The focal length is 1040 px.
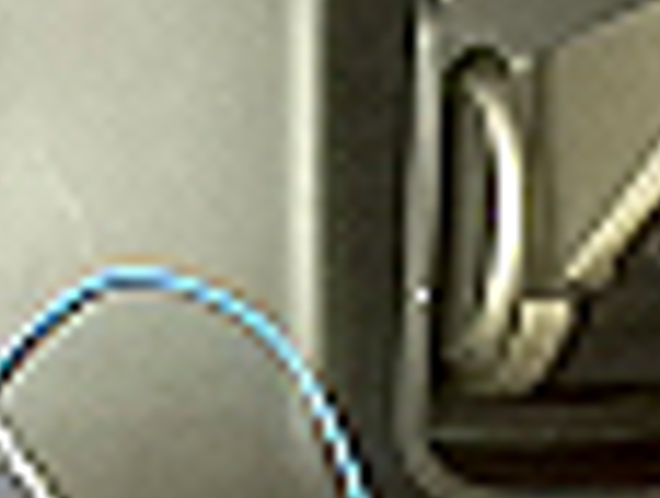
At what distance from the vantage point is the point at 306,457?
0.39 metres

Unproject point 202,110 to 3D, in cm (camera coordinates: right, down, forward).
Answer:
(-4.4, -4.9, 40.6)

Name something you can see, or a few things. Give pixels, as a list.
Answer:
- blue cable [225,295]

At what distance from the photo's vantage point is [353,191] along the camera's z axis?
40.7 cm

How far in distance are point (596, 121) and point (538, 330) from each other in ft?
0.23

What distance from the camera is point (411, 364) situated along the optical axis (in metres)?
0.38

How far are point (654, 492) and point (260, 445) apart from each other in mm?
158

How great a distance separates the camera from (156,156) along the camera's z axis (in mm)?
397

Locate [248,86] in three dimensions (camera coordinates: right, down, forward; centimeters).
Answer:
(-2.8, -6.0, 41.5)

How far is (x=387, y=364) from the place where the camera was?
39.0 centimetres

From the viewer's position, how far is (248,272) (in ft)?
1.31

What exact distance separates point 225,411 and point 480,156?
0.425ft

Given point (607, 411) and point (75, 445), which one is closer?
point (75, 445)

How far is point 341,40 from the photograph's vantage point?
42.1cm

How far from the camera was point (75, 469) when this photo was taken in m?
0.37

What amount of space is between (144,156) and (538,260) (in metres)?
0.15
